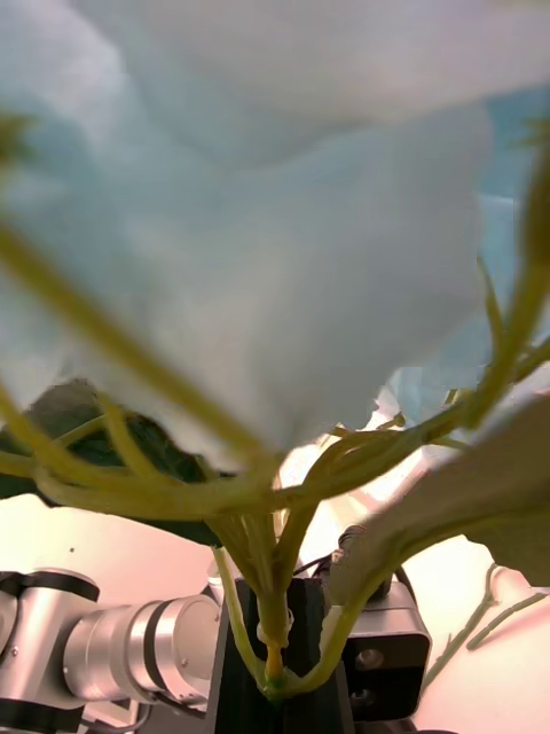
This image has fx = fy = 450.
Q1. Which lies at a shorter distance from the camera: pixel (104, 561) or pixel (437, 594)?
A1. Pixel (437, 594).

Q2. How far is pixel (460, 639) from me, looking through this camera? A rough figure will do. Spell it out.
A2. Forty-three centimetres.

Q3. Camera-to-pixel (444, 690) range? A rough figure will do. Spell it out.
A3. Forty-two centimetres.

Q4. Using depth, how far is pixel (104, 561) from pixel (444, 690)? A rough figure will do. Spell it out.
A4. Two hundred forty-four centimetres.

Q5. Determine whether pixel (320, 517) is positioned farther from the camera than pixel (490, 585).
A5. Yes.

